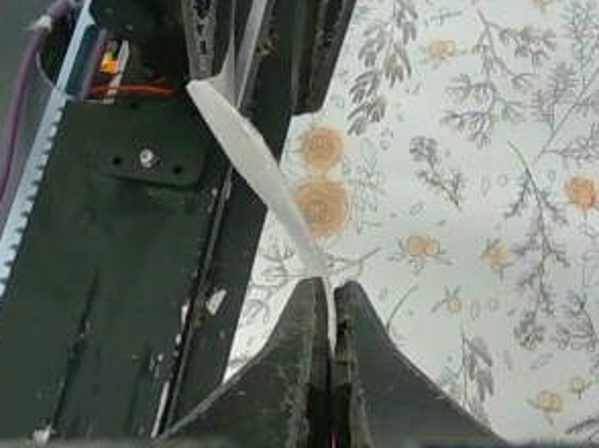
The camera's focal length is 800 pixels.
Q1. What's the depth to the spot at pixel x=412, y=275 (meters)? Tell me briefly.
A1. 0.474 m from the camera.

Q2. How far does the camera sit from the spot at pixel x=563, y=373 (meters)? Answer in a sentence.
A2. It's about 0.445 m away.

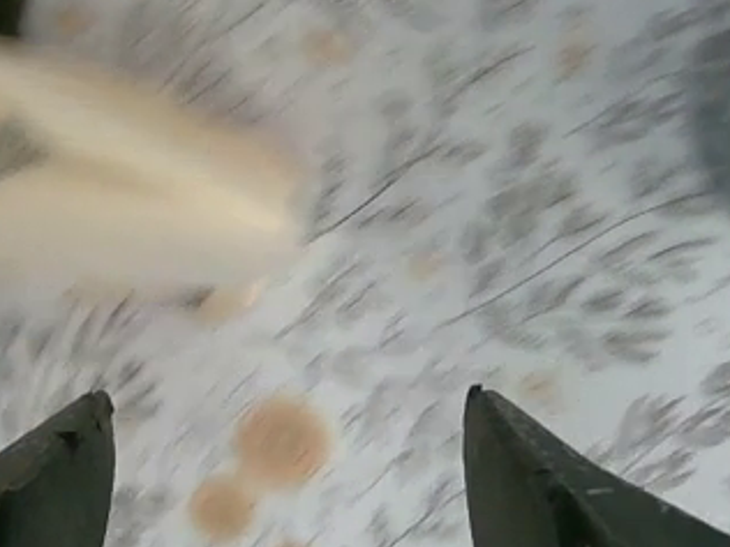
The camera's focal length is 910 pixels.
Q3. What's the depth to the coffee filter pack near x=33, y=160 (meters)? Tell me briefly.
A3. 0.279 m from the camera.

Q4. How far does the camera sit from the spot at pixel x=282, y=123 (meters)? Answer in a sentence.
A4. It's about 0.367 m away.

